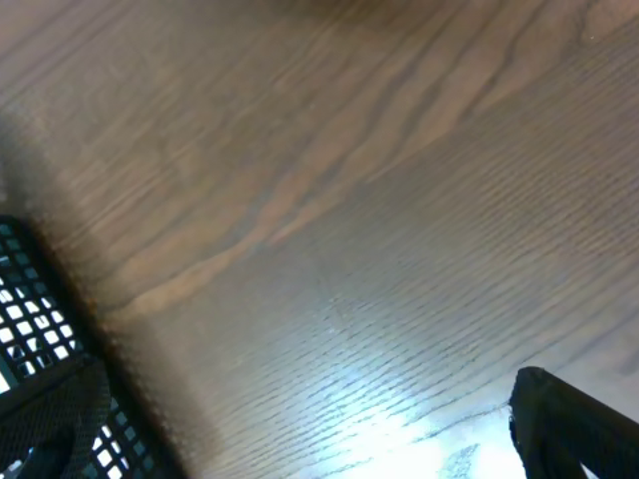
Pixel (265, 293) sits 12 inches from the camera.
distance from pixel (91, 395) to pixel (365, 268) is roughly 8 inches
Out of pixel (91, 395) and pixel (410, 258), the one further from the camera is pixel (410, 258).
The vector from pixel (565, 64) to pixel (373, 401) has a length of 9 inches.
